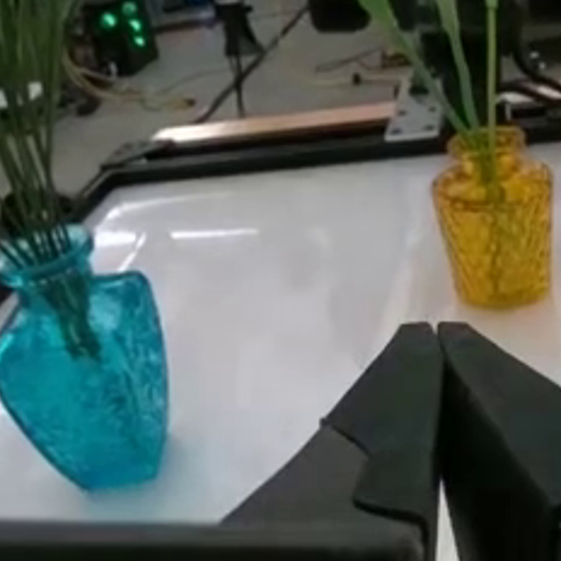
### how long is the yellow vase
[inches]
It's 4.1 inches long.

### What's the actual width across the yellow vase (inches)?
Around 2.6 inches across.

### What's the camera depth reading for the yellow vase (inches)?
I'd estimate 18.3 inches.

